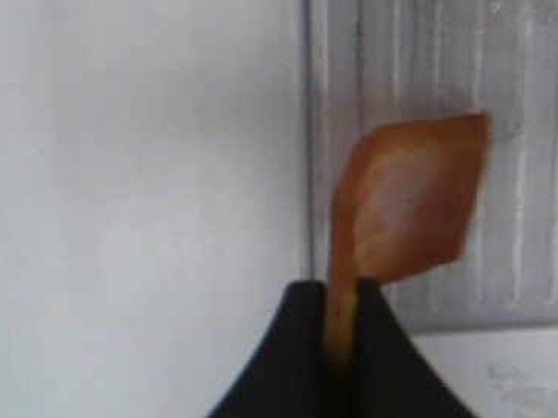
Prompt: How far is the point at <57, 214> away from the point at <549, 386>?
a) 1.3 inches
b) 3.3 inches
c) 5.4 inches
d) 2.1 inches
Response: c

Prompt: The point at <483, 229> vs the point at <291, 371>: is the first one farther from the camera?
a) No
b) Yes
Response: b

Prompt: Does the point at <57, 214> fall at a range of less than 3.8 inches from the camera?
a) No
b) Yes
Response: a

